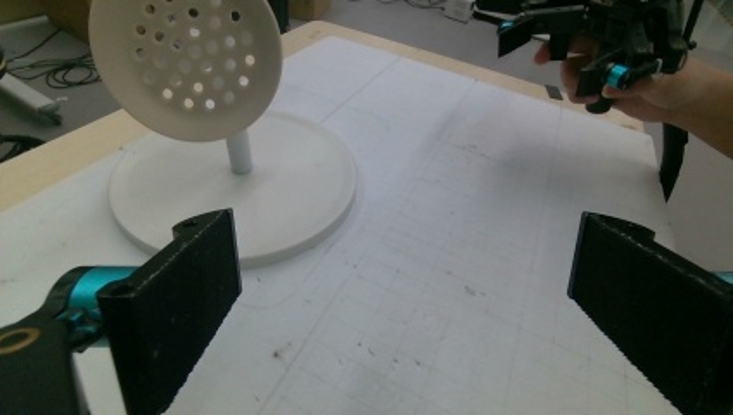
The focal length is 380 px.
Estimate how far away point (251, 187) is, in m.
0.322
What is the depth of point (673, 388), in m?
0.067
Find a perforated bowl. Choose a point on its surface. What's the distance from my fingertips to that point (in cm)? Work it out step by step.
Where the fingertips would meet: at (398, 232), depth ≈ 11.4 cm
Perforated bowl: at (220, 38), depth ≈ 23.2 cm
Ahead = object depth − fingertip depth = 23.2 − 11.4 = 11.8 cm
Right of the fingertips ≈ -10.1 cm
Down from the fingertips ≈ -11.2 cm
Straight-line distance = √(ahead² + right² + down²) = √(11.8² + (-10.1)² + (-11.2)²) = 19.1 cm
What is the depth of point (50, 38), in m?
1.911
